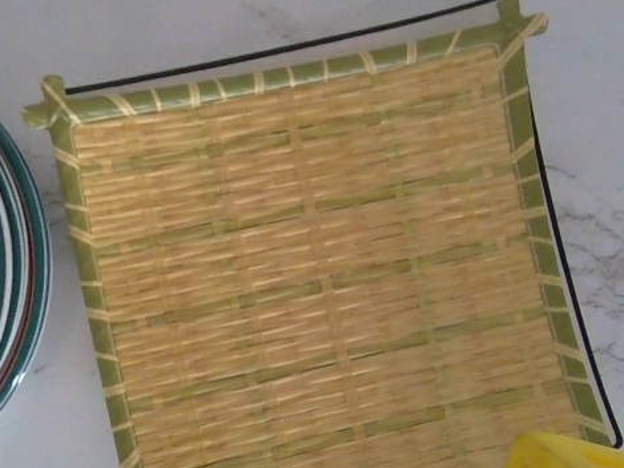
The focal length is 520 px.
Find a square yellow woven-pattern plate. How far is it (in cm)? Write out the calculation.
Position in the image: (321, 311)
Opposite edges: (96, 348), (558, 264)
Apparent span = sqrt((558 - 96)^2 + (348 - 264)^2) = 470 px
Physical span ≈ 21.1 cm
Distance from the camera = focal length * physical span / apparent span = 520 * 21.1 / 470 = 23.3 cm
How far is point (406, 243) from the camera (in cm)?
23.8
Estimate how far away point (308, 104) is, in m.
0.234
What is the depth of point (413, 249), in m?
0.238
